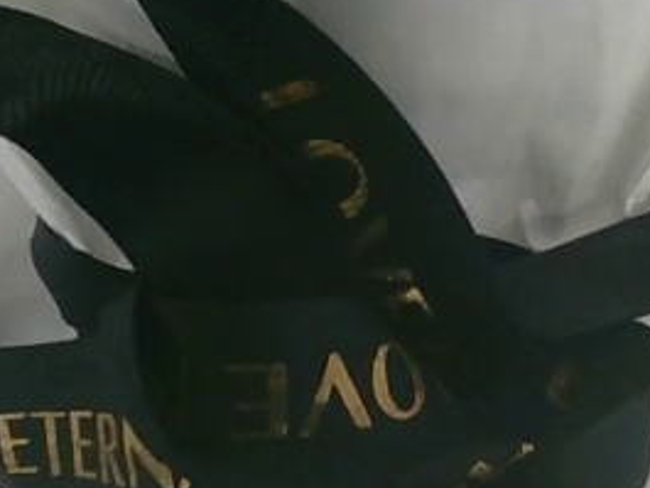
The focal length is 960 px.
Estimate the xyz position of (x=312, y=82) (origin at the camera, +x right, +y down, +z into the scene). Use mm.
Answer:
(-1, -19, 119)

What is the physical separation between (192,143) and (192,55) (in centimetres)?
1.0

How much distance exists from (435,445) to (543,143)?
0.144ft

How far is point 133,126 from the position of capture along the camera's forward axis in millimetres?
118

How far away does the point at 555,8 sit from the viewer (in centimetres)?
12.3

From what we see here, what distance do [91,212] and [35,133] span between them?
0.043 feet

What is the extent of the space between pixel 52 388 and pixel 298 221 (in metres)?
0.048

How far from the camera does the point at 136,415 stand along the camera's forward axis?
0.129m

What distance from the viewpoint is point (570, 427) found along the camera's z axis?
0.118 meters

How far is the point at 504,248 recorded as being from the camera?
13.2cm

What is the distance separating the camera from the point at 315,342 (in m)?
0.122

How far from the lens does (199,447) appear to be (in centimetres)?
12.5

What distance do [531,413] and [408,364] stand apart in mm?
17

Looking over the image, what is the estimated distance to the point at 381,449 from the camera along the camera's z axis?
121 millimetres

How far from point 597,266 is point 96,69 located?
0.066 meters

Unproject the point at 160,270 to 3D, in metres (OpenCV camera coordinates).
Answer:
(-0.021, 0.004, 0.126)

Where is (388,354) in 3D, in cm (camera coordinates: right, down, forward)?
(0.8, 1.4, 12.2)

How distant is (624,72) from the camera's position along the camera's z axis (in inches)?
4.87
